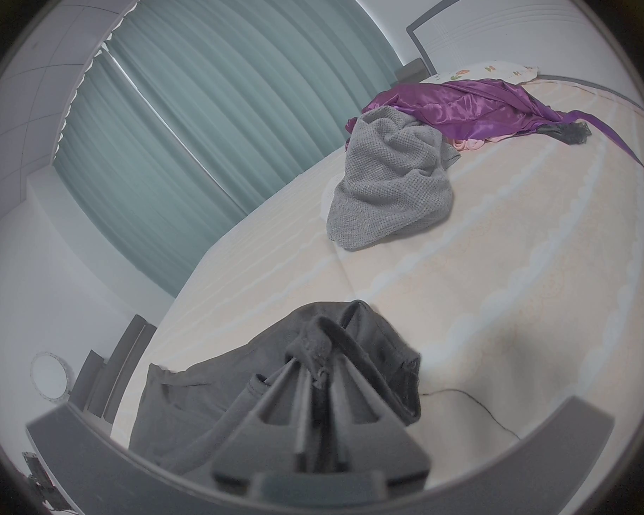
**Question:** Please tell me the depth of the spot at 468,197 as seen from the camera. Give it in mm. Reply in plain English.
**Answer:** It's about 165mm away.

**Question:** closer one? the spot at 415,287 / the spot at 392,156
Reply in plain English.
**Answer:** The spot at 415,287 is in front.

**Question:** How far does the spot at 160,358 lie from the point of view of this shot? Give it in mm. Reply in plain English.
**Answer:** Roughly 367mm.

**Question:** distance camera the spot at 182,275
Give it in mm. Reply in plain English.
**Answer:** Estimated at 1764mm.

